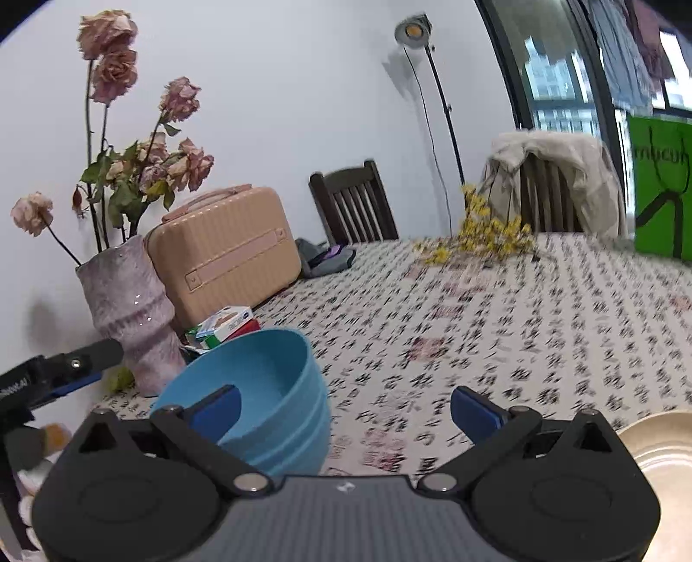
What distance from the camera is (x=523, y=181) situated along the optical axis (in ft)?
3.651

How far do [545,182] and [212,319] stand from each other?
1.306m

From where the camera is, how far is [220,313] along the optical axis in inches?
21.93

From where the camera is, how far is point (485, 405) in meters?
0.099

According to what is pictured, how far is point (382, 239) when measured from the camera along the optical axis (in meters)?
1.362

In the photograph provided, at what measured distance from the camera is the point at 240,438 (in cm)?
17.8

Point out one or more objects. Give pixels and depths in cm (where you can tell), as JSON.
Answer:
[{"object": "table", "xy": [497, 328], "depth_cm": 39.7}, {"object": "cream plate", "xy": [661, 445]}, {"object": "tan hard case", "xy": [225, 255], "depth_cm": 60.5}]

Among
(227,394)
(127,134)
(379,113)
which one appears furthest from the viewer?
(379,113)

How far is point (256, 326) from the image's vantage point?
0.546 meters

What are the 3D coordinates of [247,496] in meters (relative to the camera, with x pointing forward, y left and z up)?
(0.053, 0.019, -0.036)

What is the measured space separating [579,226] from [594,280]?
2.866ft

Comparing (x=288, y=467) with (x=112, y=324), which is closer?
(x=288, y=467)

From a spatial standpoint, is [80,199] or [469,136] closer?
[80,199]

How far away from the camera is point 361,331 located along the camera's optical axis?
0.487 metres

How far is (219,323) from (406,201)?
54.72 inches

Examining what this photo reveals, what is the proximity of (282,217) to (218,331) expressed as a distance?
33.7cm

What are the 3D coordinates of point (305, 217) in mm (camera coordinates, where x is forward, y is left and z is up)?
(1038, 137, 318)

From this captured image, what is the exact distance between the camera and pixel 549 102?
1.635 m
